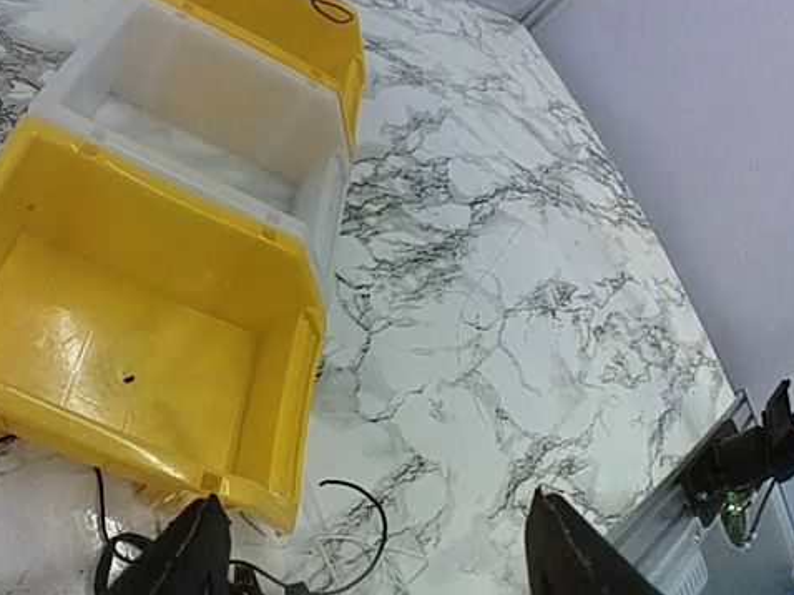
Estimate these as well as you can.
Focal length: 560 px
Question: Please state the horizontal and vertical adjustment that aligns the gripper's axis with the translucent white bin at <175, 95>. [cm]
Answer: 12.6 left and 2.9 up

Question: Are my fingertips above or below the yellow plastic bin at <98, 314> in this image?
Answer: below

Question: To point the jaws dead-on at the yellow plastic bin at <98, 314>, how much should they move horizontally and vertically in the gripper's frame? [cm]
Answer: 13.8 left and 5.6 down

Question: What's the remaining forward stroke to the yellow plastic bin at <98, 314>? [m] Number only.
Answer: 0.153

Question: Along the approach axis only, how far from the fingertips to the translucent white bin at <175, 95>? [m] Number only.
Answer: 0.275

